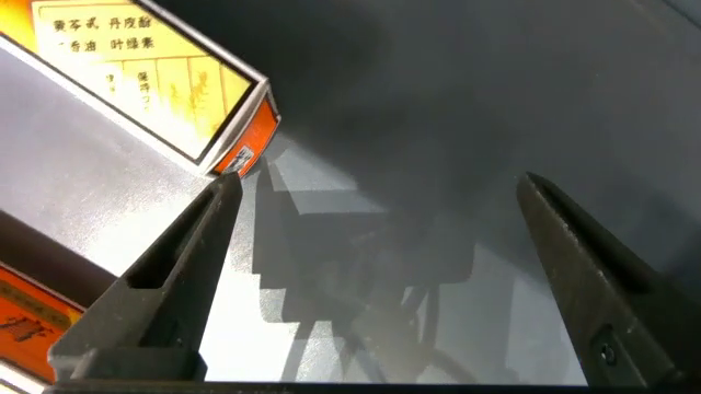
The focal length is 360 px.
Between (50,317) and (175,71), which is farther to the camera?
(50,317)

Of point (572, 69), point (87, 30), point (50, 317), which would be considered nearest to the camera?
point (87, 30)

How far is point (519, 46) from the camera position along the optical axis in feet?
0.543

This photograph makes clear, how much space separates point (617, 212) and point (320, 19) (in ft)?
0.561

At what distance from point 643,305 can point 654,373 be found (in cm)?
1.2

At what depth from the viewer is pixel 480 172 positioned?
6.63 inches

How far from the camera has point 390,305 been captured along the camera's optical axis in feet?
0.549

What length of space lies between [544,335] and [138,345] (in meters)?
0.182

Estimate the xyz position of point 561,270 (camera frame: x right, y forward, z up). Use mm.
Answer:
(56, 94, -20)

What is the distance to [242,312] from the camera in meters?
0.158

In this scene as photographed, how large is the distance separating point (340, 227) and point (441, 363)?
3.25 inches

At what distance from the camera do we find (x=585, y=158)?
17.3 centimetres

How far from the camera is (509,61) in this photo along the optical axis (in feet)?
0.544

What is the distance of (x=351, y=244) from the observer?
0.164 metres

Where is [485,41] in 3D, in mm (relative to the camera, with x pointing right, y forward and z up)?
(63, 164, 71)

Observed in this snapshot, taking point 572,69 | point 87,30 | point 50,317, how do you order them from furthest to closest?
point 572,69 → point 50,317 → point 87,30

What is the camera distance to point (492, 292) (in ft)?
0.566

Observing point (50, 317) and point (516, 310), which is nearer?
point (50, 317)

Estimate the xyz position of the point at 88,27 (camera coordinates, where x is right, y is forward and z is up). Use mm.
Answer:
(-75, 102, 48)

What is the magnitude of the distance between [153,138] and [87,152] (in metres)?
0.066

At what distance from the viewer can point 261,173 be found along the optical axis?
158 mm

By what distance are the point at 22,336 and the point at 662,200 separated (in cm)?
27.5
